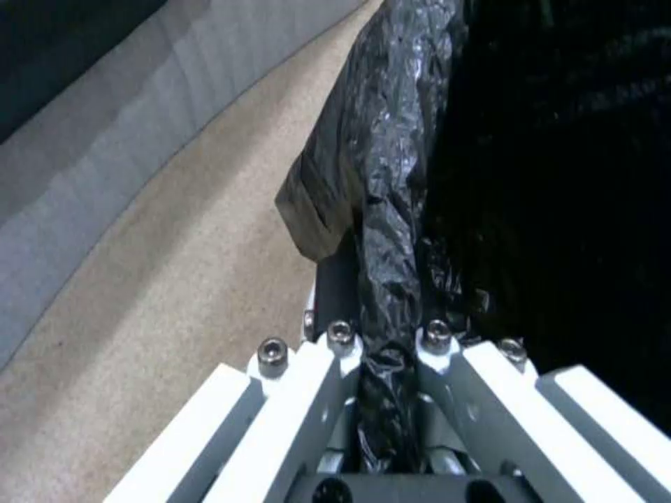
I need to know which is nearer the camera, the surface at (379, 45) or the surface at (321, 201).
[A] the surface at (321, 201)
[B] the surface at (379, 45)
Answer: B
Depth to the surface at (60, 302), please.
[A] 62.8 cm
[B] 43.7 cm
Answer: B
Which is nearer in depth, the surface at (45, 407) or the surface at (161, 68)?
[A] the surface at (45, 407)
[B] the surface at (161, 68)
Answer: A
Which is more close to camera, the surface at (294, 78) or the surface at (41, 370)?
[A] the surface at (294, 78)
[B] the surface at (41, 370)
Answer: B
